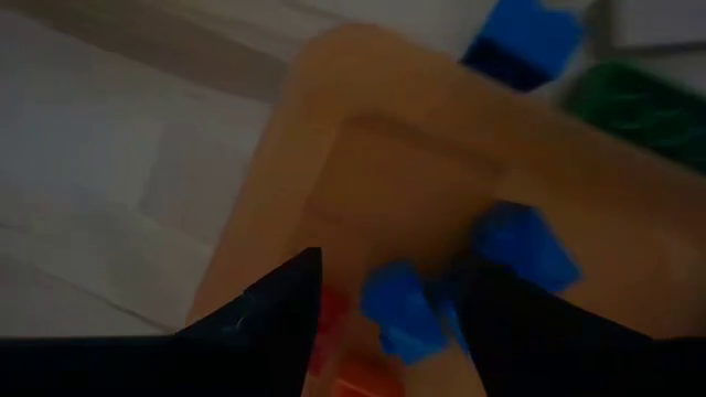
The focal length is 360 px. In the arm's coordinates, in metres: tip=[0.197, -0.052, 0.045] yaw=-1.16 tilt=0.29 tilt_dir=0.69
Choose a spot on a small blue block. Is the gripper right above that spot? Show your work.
Small blue block: at (403, 312)
Spot straight below the gripper: (388, 229)
Offset right in the picture ≈ 0.006 m
Offset up in the picture ≈ -0.027 m
Picture right, in the arm's axes = (cos(yaw), sin(yaw)) = (cos(-1.16), sin(-1.16)) = (0.399, -0.917)
Picture up, in the arm's axes = (-sin(yaw), cos(yaw)) = (0.917, 0.399)
Move = offset right × picture right + offset up × picture up = 0.006 × (0.399, -0.917) + (-0.027) × (0.917, 0.399) = (-0.022, -0.016) m
New position = tip + move = (0.197, -0.052) + (-0.022, -0.016) = (0.175, -0.068) m
Distance to move = √((-0.022)² + (-0.016)²) = 0.027 m
Lined up (within 0.02 m)? 0.027 ≥ 0.02, so no
